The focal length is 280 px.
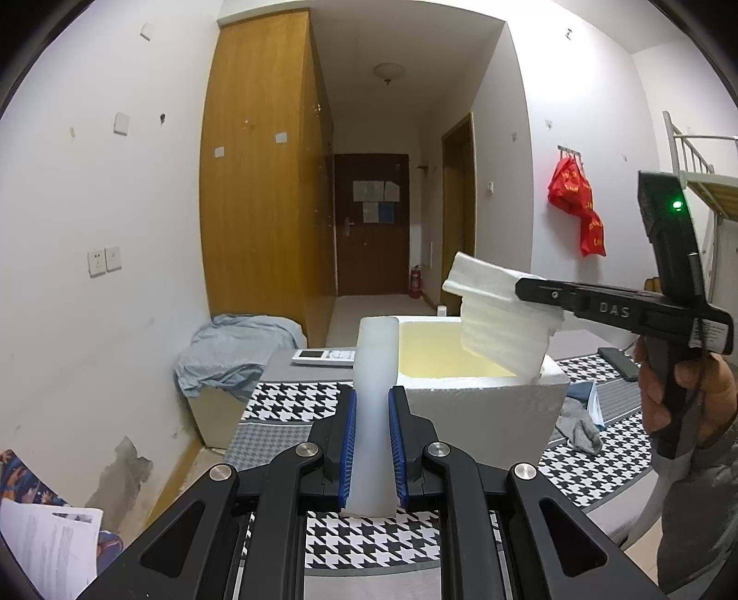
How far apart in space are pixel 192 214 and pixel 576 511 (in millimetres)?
1666

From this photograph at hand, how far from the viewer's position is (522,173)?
1.339 meters

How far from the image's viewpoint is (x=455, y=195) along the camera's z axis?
2648mm

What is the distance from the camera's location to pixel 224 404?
1095 millimetres

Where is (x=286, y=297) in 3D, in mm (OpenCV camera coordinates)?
(-465, -127, 1504)

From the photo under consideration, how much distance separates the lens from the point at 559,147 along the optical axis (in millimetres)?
1170

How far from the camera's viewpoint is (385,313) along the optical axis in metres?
3.346

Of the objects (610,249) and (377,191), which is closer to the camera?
(610,249)

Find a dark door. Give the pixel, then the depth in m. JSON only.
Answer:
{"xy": [371, 221], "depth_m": 3.803}

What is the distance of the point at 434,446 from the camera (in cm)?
7.6

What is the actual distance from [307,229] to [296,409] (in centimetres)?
142.7

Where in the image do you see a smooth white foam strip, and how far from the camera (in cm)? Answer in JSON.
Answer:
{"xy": [375, 369], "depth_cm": 13.4}

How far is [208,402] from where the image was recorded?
108.9 cm

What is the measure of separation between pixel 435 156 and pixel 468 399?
3.379 meters

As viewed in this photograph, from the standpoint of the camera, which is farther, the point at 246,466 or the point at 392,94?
the point at 392,94

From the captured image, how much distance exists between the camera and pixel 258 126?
1170 mm

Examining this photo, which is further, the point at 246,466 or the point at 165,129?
the point at 165,129

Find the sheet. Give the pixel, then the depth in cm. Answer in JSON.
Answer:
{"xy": [502, 318], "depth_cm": 22.7}

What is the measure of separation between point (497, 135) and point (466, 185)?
30.66 inches

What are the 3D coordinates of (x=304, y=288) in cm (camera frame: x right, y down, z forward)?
(-37.5, -18.2, 155.6)
